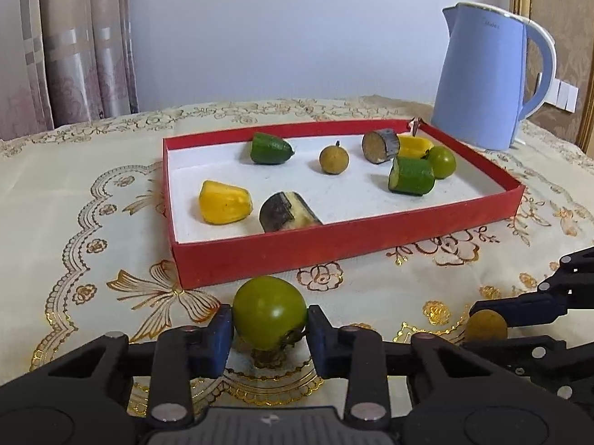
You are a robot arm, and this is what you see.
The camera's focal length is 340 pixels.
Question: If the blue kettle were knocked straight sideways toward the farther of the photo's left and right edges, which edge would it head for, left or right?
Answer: Left

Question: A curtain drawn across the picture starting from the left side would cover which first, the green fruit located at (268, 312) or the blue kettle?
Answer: The green fruit

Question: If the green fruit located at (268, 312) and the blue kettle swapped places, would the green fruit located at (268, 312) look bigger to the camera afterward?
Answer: No

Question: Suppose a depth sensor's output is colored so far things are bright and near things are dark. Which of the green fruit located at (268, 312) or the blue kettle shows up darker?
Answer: The green fruit

